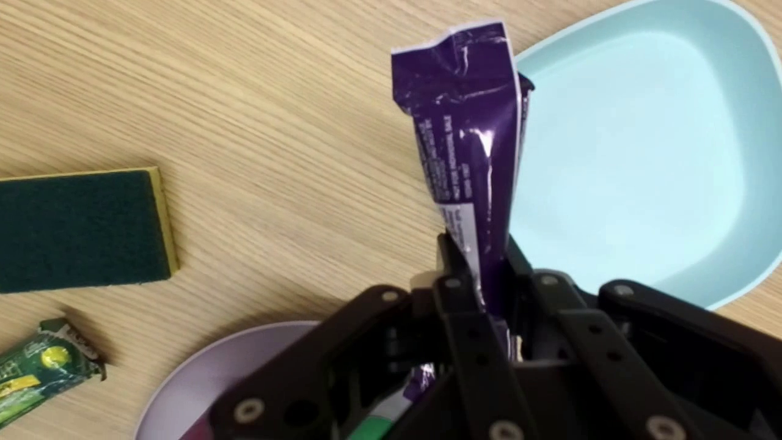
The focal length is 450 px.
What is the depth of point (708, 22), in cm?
24.1
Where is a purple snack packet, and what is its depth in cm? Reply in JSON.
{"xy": [460, 87], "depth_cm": 13.1}
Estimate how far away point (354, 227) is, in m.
0.286
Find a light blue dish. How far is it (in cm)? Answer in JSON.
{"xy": [647, 203], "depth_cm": 28.1}
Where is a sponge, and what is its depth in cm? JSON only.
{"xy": [85, 228], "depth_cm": 26.7}
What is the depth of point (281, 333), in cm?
29.6
